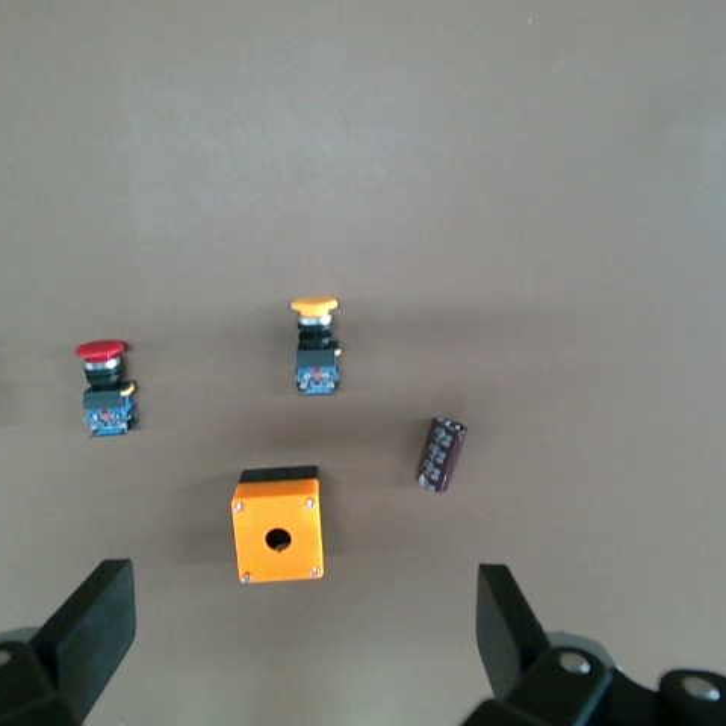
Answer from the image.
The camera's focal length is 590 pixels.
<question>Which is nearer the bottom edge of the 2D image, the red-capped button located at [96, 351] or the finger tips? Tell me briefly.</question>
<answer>The finger tips are closer to the bottom edge than the red-capped button located at [96, 351].</answer>
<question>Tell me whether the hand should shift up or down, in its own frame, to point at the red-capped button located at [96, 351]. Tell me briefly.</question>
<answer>It's up in the gripper's frame.</answer>
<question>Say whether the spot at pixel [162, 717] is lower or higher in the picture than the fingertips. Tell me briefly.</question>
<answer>The spot at pixel [162, 717] is lower in the picture.</answer>
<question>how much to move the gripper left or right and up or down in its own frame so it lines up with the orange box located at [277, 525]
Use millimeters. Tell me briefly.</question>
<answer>Shift 47 mm left and 111 mm down.</answer>
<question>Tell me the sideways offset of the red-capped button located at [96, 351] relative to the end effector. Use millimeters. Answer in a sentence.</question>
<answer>The left/right gap between the gripper fingers and the red-capped button located at [96, 351] measures 195 mm left.</answer>
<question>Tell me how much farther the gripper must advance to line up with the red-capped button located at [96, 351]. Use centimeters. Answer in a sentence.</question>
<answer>The red-capped button located at [96, 351] lies ahead of the gripper tips, along the gripper axis, by 32.2 cm.</answer>
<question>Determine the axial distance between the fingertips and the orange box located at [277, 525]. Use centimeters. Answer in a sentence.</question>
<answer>Moving straight along its axis, the tool tip reaches the level of the orange box located at [277, 525] after 31.3 cm.</answer>
